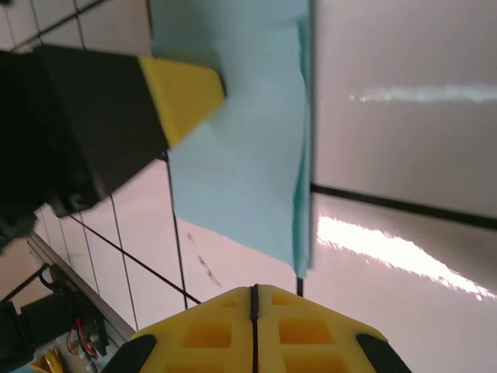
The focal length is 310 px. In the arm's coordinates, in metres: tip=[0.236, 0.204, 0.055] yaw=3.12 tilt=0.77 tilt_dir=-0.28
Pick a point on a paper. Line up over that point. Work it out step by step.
Paper: at (241, 155)
Going straight down, the gripper lands at: (333, 248)
Gap right in the picture ≈ -0.050 m
Gap up in the picture ≈ 0.034 m
Picture right, in the arm's axes = (cos(yaw), sin(yaw)) = (cos(3.12), sin(3.12)) = (-1.000, 0.022)
Picture up, in the arm's axes = (-sin(yaw), cos(yaw)) = (-0.022, -1.000)
Move = gap right × picture right + gap up × picture up = -0.050 × (-1.000, 0.022) + 0.034 × (-0.022, -1.000) = (0.049, -0.035) m
Goal = tip + move = (0.236, 0.204) + (0.049, -0.035) = (0.285, 0.169) m
Length of the move = √(0.049² + (-0.035)²) = 0.060 m
Lined up before moving (within 0.02 m)? 0.060 ≥ 0.02, so no
